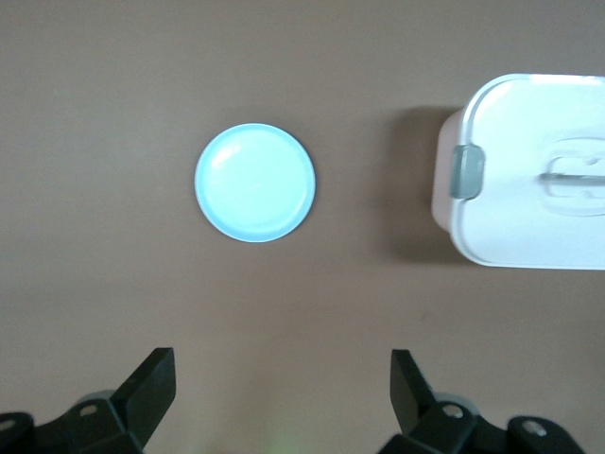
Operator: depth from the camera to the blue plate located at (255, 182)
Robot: approximately 0.585 m
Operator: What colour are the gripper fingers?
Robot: The gripper fingers are black.
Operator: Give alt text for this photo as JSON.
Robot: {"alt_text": "Top-down view of a round object and a lidded container on a plain surface, with two dark gripper fingers at the bottom edge"}
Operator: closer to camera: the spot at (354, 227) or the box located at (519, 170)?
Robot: the box located at (519, 170)
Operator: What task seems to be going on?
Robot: Tabletop pick-and-place, perhaps
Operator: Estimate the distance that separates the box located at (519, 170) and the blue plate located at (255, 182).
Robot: approximately 0.370 m
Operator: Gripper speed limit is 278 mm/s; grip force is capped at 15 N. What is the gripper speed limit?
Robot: 278 mm/s
